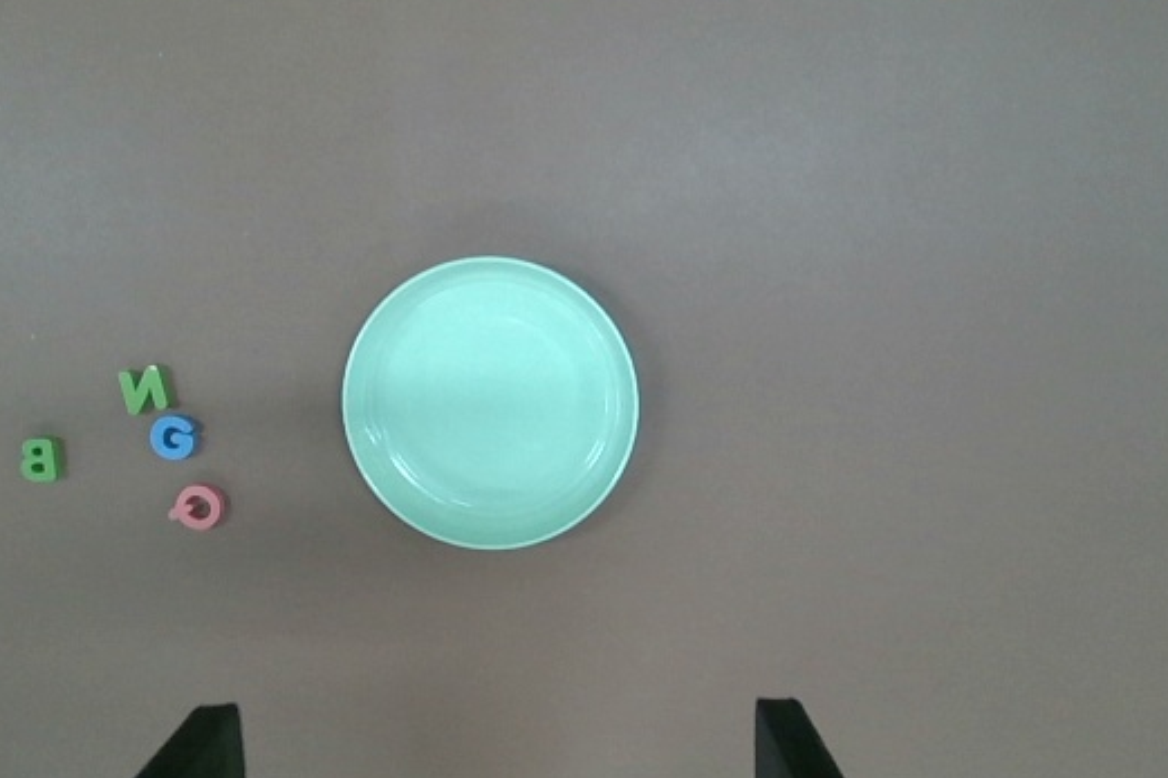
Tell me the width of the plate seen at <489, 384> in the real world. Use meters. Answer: approx. 0.197m
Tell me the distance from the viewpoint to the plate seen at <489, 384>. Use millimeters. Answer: approx. 599mm
